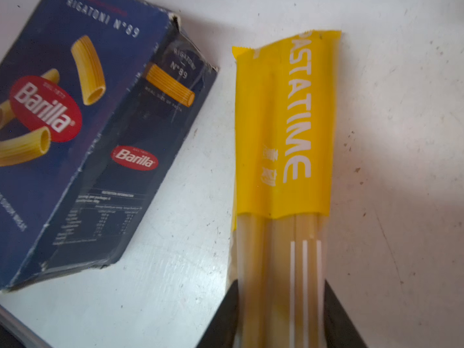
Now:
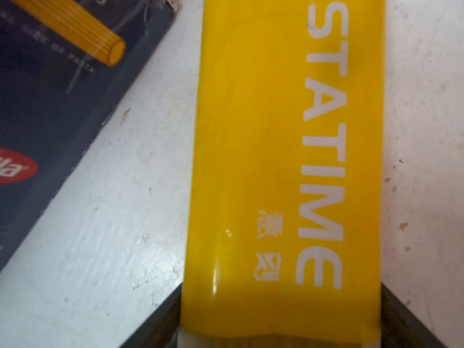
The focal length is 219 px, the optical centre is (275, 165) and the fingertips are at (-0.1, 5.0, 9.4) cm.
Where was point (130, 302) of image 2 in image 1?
[206, 233]
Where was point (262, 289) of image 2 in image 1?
[266, 189]
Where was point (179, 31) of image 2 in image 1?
[220, 82]
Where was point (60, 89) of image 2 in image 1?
[168, 121]
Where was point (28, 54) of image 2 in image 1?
[158, 107]
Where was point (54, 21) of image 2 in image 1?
[167, 90]
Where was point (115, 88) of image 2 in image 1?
[189, 118]
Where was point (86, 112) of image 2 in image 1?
[178, 132]
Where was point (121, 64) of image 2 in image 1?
[193, 105]
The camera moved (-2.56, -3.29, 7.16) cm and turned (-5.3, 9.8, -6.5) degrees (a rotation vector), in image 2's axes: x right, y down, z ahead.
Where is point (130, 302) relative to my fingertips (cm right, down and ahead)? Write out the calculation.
Same point in image 1: (206, 233)
Lens distortion: small
With the camera's turn undone = (206, 233) rotated by (5.3, -9.8, 6.5) degrees = (158, 205)
Shift in y = 205 - 302 = -97 px
Pixels from centre = 205 - 165 = 40 px
Depth = (focal length * move down - pixels from centre * move ahead) / shift = (219 * (-3.29) - 40 * 7.16) / (-97) = (-720.51 - 286.4) / (-97) = -1006.91 / (-97) = 10.4 cm
Right of the camera ≈ -6.9 cm
Down from the camera ≈ 6.1 cm
From the fingertips = (right, down, depth) - fingertips = (-6.9, 6.1, 10.4) - (-0.1, 5.0, 9.4) = (-6.8, 1.1, 1.0) cm
Between the fingers? no
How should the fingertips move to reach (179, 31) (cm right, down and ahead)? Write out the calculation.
Same point in image 1: (220, 82)
Lens distortion: small
With the camera's turn undone = (220, 82) rotated by (5.3, -9.8, 6.5) degrees = (187, 44)
Shift in y = 44 - 31 = 13 px
Pixels from centre = 44 - 165 = -121 px
Depth = (focal length * move down - pixels from centre * move ahead) / shift = (219 * (-3.29) - (-121) * 7.16) / 13 = (-720.51 - (-866.36)) / 13 = 145.85 / 13 = 11.2 cm
Right of the camera ≈ -4.9 cm
Down from the camera ≈ -6.5 cm
From the fingertips = (right, down, depth) - fingertips = (-4.9, -6.5, 11.2) - (-0.1, 5.0, 9.4) = (-4.8, -11.5, 1.8) cm
Between the fingers? no
